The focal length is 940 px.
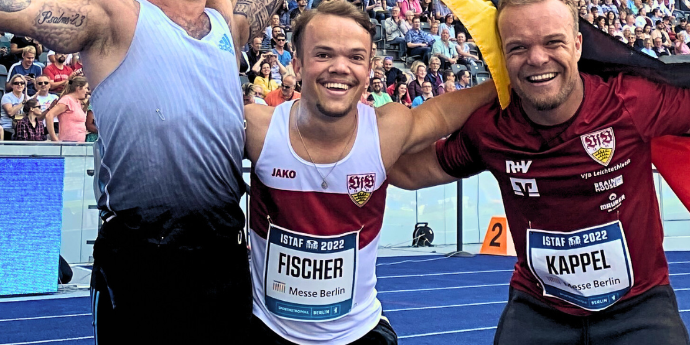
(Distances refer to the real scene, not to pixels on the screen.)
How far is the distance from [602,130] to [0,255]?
22.3 feet

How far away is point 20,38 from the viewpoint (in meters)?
12.0

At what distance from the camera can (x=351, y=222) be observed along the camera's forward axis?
3.20 meters

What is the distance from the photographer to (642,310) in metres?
3.20

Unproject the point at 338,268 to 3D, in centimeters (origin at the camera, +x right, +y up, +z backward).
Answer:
(-2, -32, -316)

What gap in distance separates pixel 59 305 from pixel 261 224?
5.60 meters

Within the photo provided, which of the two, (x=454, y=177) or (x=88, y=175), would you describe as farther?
(x=88, y=175)

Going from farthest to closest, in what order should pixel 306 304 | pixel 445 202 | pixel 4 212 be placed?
1. pixel 445 202
2. pixel 4 212
3. pixel 306 304

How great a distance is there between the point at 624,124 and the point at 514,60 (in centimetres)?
46

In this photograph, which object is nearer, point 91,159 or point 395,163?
point 395,163

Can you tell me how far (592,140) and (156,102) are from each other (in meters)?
1.47

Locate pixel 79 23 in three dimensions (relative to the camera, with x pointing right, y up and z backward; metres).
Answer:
(-0.83, 0.47, -2.94)

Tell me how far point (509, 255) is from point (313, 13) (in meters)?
9.40

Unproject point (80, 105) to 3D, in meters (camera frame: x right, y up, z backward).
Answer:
(-2.92, 0.74, -10.44)

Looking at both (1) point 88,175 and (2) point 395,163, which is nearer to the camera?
(2) point 395,163

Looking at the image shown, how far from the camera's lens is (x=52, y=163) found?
29.2 ft

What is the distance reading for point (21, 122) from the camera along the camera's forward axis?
10.2 metres

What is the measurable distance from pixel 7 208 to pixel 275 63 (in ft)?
16.1

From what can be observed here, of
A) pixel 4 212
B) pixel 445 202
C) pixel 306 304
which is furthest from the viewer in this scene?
pixel 445 202

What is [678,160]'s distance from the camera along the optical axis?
12.2ft

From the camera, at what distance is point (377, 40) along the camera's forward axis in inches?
644

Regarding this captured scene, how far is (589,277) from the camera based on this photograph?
320cm

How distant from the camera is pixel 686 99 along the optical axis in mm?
3348
